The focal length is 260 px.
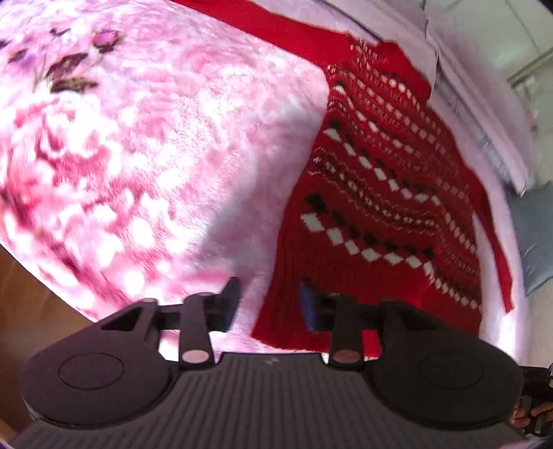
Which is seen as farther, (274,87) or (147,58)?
(274,87)

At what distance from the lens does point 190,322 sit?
7.9 centimetres

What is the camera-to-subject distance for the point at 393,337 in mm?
66

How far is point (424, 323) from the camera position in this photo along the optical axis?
0.073m

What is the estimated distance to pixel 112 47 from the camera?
17.8 centimetres

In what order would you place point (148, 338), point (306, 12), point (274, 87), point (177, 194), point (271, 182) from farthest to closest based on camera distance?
point (306, 12)
point (274, 87)
point (271, 182)
point (177, 194)
point (148, 338)

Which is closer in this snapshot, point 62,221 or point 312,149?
point 62,221

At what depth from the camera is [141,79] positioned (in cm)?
18.3

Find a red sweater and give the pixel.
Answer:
(386, 207)

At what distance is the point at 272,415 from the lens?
0.140ft

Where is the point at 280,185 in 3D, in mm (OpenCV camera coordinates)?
(8, -31, 215)

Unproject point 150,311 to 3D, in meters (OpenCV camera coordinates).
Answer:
(-0.043, 0.032, 0.083)

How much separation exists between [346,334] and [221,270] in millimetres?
110

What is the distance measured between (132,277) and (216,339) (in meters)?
0.065

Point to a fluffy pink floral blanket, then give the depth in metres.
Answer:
(166, 145), 0.176 metres

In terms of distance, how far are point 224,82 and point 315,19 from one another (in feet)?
1.218

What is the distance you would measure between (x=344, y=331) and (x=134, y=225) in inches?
5.32

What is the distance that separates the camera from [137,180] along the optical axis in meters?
0.157

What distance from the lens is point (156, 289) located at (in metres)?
0.142

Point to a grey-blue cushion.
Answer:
(532, 238)
